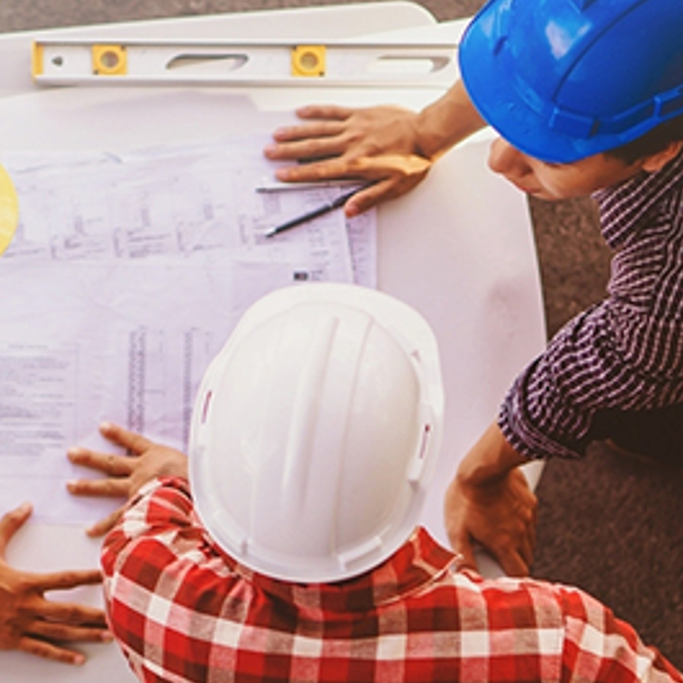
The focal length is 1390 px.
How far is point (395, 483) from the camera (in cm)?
122.6
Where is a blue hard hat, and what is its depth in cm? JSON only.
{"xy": [612, 32], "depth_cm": 126.6}
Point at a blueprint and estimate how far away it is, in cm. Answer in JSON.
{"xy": [119, 307], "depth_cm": 154.0}
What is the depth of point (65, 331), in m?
1.535
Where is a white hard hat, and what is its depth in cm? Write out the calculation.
Pixel: (318, 431)
Endpoints: (274, 576), (362, 287)
Size in the image = √((362 - 274)² + (576 - 287)²) = 302 px
Physical size ≈ 26.4 cm
Depth = focal length × physical size / size in the image = 1390 × 26.4 / 302 = 121.5 cm
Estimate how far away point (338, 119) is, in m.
1.616
